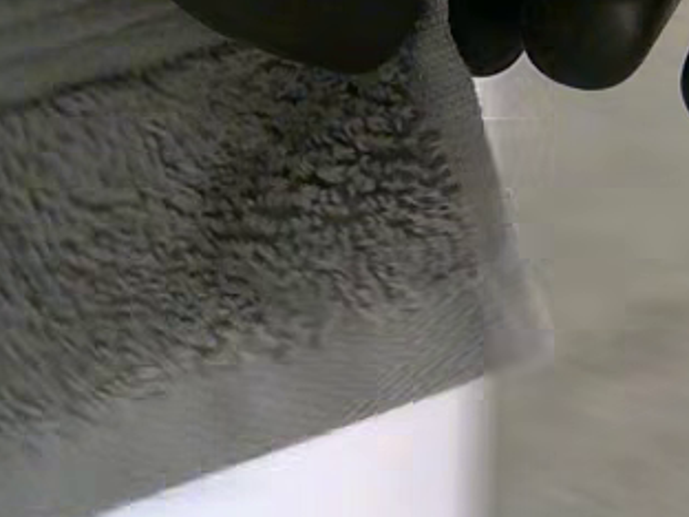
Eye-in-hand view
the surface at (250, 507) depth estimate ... 0.338 m
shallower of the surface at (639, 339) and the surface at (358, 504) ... the surface at (358, 504)
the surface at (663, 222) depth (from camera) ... 0.507 m
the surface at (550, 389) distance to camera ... 0.510 m
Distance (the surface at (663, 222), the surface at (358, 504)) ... 0.248 m
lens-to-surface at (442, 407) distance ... 0.481 m
